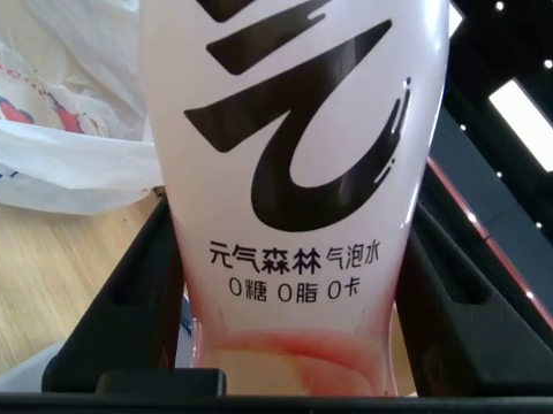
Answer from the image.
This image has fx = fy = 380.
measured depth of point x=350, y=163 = 3 in
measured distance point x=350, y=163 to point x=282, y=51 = 1 in
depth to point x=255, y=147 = 3 in
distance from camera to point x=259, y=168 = 3 in
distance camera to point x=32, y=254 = 8 in
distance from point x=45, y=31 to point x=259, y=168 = 18 in
